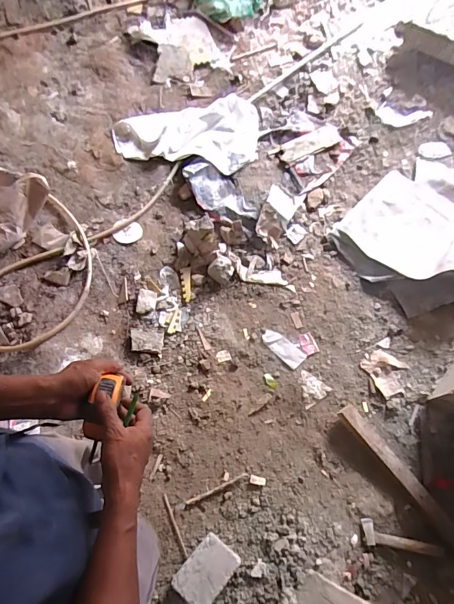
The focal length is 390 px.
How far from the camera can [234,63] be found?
216.4 centimetres

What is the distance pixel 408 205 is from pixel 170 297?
1172 mm

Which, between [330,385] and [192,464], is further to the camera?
[330,385]

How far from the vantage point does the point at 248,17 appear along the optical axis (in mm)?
2278

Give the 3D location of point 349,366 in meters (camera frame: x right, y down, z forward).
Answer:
(0.468, 0.276, 1.561)

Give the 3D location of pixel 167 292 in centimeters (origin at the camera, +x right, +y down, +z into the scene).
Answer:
(-25.5, -1.9, 160.0)

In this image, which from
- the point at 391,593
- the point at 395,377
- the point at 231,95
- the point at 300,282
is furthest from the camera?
the point at 231,95

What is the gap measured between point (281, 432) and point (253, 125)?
144.8 cm

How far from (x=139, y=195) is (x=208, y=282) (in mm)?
506

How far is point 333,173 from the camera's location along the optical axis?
2029mm

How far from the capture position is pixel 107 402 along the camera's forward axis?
0.468 meters

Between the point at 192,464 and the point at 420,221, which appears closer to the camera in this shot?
the point at 192,464

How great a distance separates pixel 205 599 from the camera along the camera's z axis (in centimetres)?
102.1

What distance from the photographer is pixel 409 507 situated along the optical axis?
1316 mm

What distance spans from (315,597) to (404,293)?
1210 millimetres

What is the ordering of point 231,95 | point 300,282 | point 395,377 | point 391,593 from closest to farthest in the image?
1. point 391,593
2. point 395,377
3. point 300,282
4. point 231,95

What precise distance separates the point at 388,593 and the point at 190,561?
0.673m

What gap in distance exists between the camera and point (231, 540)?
1.178m

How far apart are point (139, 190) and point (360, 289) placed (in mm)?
1048

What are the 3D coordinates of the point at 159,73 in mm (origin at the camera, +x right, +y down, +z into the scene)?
(-342, -1034, 2031)

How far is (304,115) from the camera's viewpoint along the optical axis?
2131 millimetres

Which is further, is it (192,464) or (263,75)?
(263,75)

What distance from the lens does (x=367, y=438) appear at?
1.374 m
